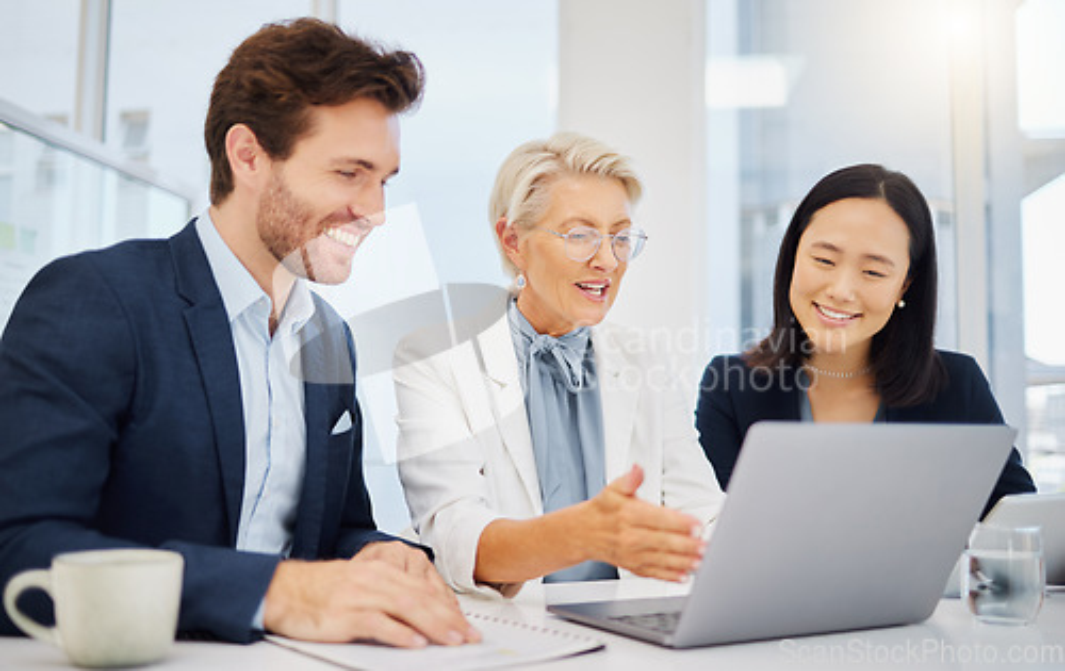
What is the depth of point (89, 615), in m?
0.776
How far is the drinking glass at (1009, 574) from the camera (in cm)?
112.3
